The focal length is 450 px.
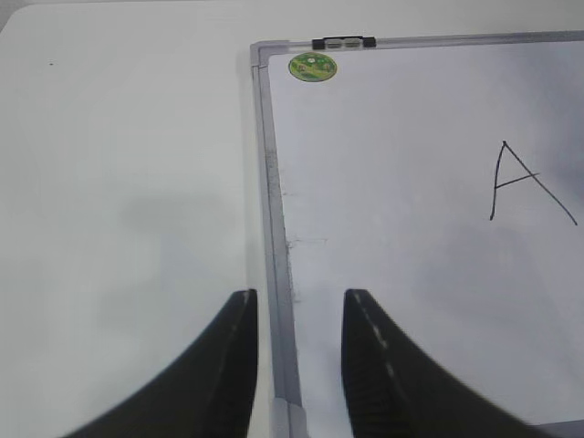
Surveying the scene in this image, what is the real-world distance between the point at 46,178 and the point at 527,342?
406mm

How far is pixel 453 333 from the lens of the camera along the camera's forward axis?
318 mm

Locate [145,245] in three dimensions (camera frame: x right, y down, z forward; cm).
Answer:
(-11.7, 3.3, 35.8)

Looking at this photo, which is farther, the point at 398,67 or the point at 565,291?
the point at 398,67

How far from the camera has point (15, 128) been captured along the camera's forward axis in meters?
0.44

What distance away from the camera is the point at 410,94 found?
0.48m

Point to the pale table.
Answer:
[129,163]

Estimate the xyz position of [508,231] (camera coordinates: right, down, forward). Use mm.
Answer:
(179, 23, 373)

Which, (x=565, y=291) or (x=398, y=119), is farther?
(x=398, y=119)

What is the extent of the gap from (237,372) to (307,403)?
0.22m

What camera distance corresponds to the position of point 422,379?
0.08 m

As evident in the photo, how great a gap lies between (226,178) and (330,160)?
0.10m

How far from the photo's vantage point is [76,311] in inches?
12.71

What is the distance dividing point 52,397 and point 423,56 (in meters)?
0.48

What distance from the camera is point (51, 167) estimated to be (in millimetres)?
407

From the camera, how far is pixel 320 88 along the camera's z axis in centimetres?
48.5

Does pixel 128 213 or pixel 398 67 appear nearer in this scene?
pixel 128 213

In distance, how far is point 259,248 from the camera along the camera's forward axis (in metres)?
0.36
